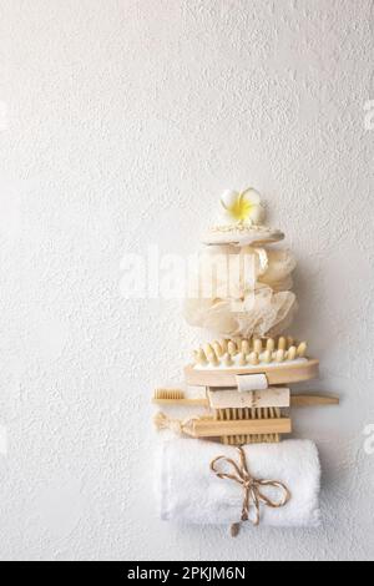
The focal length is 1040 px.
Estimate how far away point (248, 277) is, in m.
1.046
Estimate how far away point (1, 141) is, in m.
1.110
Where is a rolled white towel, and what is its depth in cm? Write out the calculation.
Position in the image: (227, 495)
Endpoints: (157, 481), (319, 484)
Apparent size = sqrt((319 - 157)**2 + (484 - 481)**2) = 162 px
Real size ~ 16.4 cm
Depth = focal length * real size / apparent size = 1040 * 16.4 / 162 = 105.3 cm
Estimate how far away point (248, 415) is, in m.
1.076
